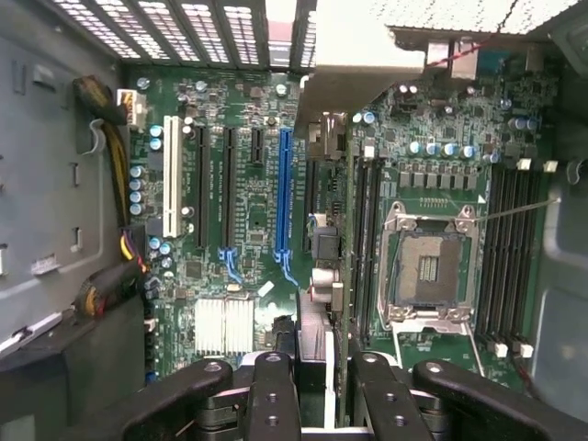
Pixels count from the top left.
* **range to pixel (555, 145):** 28 cm
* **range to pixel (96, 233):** 24 cm
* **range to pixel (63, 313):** 20 cm
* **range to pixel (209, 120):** 27 cm
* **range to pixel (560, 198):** 27 cm
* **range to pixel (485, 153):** 27 cm
